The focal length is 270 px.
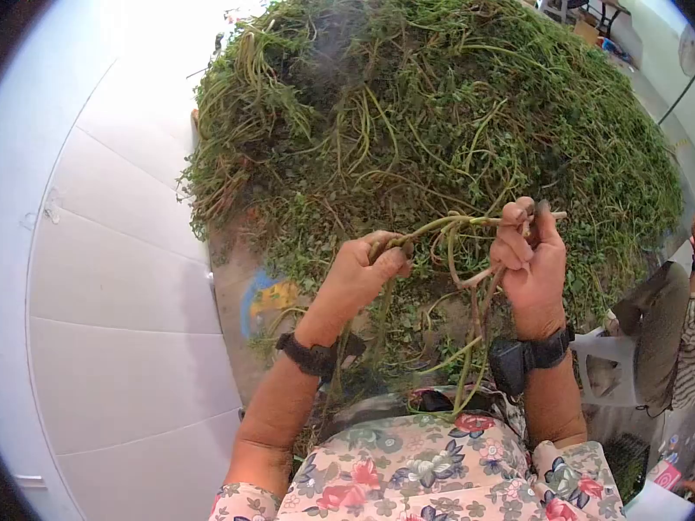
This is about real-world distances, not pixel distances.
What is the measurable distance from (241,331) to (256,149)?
0.349 meters

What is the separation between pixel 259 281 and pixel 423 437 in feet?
1.229

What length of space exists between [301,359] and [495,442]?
0.215 m

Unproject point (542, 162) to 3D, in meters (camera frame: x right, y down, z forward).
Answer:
(0.362, -0.189, 0.378)

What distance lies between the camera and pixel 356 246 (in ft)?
0.917

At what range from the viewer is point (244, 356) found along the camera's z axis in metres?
0.442

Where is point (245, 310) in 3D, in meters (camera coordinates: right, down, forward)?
(-0.191, 0.092, 0.468)

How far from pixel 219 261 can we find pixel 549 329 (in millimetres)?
559

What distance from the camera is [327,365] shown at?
282 mm

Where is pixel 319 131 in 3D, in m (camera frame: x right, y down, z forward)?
(-0.055, -0.239, 0.453)

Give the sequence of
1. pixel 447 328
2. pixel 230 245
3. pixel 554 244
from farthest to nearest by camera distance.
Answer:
pixel 230 245
pixel 447 328
pixel 554 244

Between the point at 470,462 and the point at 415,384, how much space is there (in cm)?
20.5

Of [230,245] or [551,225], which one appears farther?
[230,245]

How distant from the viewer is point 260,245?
489mm

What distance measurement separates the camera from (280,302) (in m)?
0.453

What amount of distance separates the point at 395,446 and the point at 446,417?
6.4 cm

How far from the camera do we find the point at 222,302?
1.602 feet

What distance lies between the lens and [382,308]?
0.406 meters

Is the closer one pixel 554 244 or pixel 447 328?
pixel 554 244

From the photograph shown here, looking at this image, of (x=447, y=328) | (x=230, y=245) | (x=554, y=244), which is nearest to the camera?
(x=554, y=244)

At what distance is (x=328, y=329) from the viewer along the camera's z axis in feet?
0.872

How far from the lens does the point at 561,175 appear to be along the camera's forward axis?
0.357m
